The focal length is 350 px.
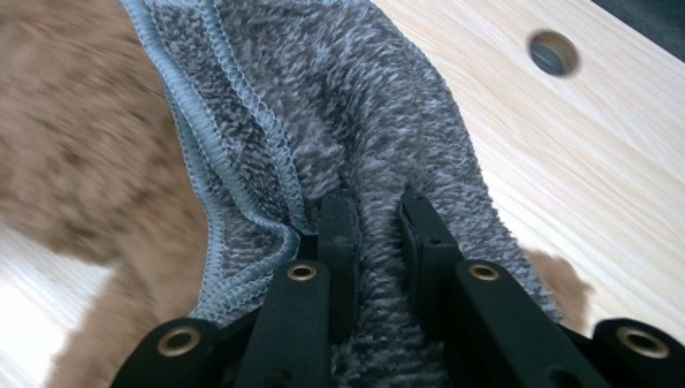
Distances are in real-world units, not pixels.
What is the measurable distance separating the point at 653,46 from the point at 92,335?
0.499m

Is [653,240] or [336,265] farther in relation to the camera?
[653,240]

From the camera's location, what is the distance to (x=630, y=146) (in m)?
0.288

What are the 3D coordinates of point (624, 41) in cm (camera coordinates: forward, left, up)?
(32.4, -26.2, 14.1)

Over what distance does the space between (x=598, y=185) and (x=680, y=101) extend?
133 mm

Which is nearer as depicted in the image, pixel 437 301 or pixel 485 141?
pixel 437 301

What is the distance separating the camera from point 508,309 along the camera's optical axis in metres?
0.063

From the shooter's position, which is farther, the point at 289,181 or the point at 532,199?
the point at 532,199

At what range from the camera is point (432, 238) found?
8.2 cm

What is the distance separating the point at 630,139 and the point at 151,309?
0.377 meters

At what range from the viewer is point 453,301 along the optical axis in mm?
76

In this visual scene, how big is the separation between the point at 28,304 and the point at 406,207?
221mm

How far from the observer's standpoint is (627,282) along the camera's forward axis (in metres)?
0.250

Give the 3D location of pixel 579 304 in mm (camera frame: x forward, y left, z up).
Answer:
(239, -163, -76)

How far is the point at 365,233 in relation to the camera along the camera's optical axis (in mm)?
98

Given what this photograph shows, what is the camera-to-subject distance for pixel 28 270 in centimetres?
19.7

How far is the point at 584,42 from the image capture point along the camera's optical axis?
1.035 ft

